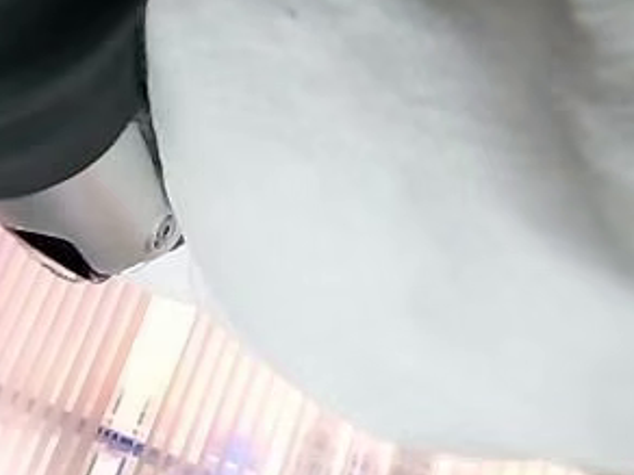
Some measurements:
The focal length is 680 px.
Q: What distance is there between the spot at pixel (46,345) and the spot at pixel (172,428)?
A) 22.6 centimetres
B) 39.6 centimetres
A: B)
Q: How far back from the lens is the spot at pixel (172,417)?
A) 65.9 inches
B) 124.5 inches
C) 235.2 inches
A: A)
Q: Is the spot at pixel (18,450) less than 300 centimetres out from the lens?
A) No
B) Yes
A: B)
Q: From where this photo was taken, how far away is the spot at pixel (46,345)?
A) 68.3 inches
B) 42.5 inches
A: A)
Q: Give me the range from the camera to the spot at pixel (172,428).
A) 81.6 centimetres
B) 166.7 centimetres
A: B)
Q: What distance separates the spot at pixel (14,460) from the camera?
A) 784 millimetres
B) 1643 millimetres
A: B)
